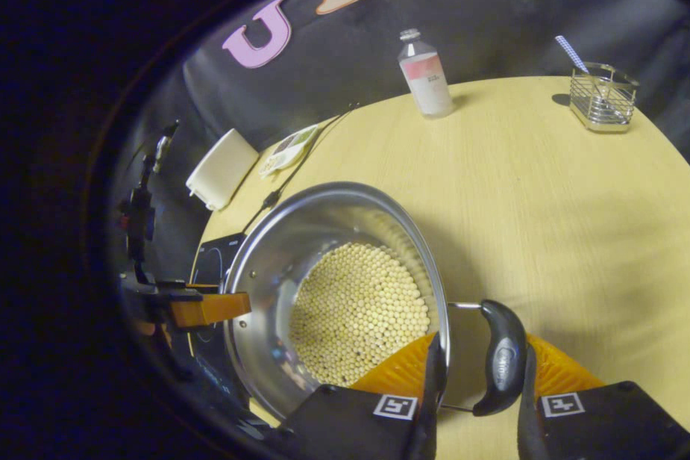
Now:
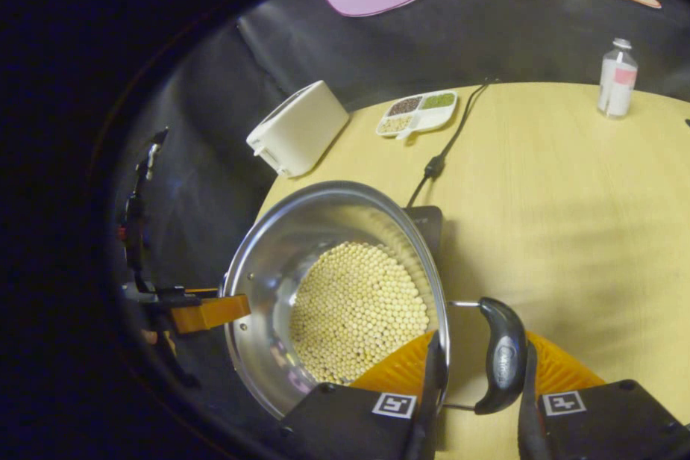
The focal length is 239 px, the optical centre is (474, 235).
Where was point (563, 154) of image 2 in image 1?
[352, 171]
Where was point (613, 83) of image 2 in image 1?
[410, 80]
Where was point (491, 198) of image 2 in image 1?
hidden
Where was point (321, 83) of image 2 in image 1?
[233, 130]
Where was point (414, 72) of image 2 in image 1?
[298, 111]
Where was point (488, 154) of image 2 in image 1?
[305, 182]
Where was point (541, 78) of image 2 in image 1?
[396, 92]
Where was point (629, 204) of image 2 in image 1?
hidden
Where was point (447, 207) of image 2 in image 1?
hidden
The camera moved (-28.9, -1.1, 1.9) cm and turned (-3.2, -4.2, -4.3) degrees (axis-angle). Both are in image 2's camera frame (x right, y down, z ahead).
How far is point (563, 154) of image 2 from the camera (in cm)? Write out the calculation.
Same point in image 1: (352, 171)
Lens distortion: too large to triangulate
Depth by eye ≈ 31.7 cm
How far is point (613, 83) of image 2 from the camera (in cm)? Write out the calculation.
Same point in image 1: (410, 80)
Lens distortion: too large to triangulate
Depth by eye ≈ 27.2 cm
